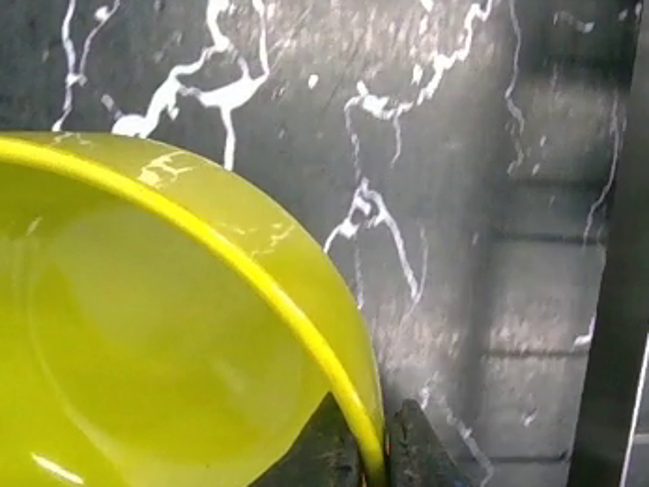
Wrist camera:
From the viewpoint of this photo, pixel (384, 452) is 11.3 cm away.
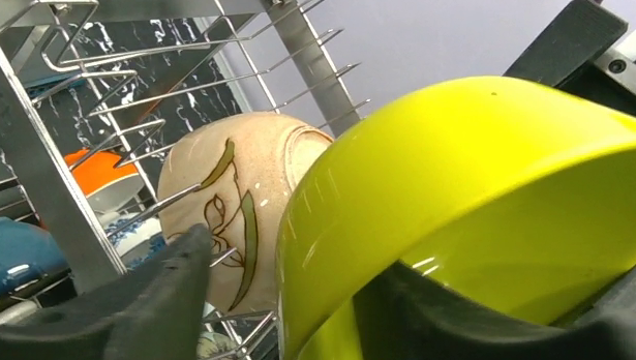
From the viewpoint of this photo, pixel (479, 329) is 6.7 cm away.
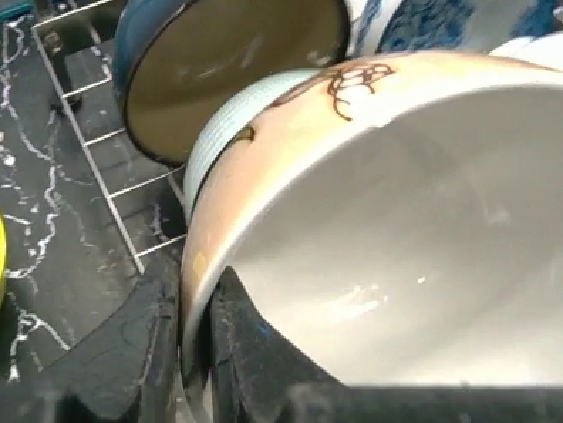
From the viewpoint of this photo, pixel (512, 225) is 17.4 cm away.
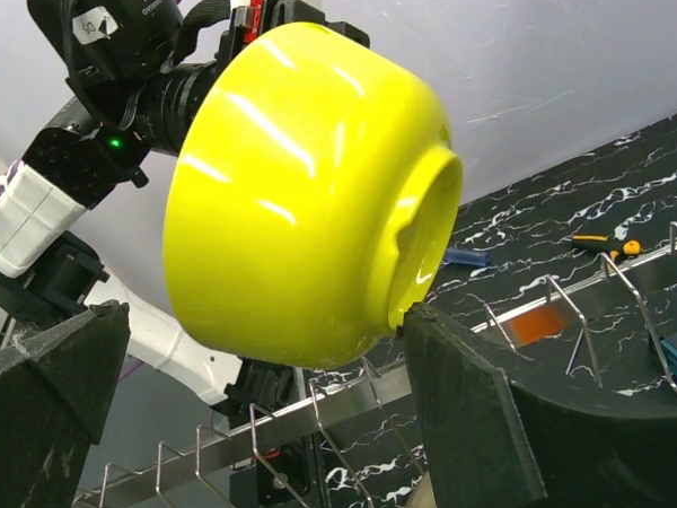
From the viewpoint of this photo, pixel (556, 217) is 75.9 cm away.
